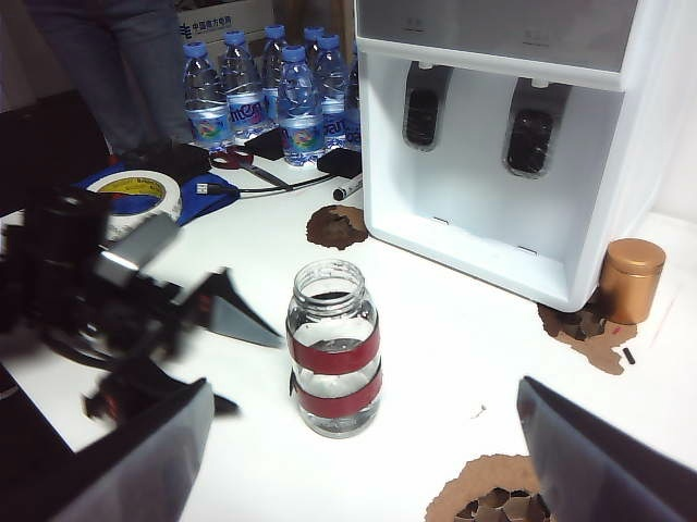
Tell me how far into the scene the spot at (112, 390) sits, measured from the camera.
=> Close to 13.5 in.
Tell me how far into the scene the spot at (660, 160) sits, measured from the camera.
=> Close to 20.6 in.
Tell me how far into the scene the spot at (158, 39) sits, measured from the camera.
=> Close to 50.8 in.
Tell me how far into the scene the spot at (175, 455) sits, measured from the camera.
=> Close to 3.5 in.
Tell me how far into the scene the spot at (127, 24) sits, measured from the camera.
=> Close to 49.7 in.
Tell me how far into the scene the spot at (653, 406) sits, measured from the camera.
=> Close to 15.6 in.
